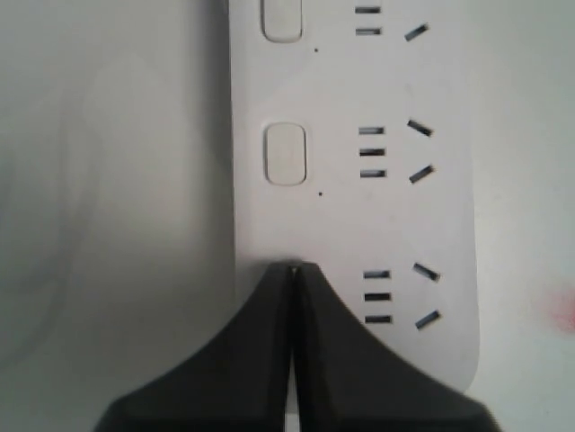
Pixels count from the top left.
- the power strip at <359, 217> distance to camera: 13.2 cm
- extra camera distance the point at <406, 104> compared to the point at <382, 382>: 7.3 cm
- the point at <34, 355> distance to camera: 14.4 cm
- the point at <249, 319> z-depth: 8.6 cm
- far object the point at <398, 220> vs the point at <239, 374>: the point at <398, 220>
- the point at <63, 229> depth estimate: 14.2 cm
- the power strip at <359, 217> to the point at <249, 319> straight line: 5.7 cm
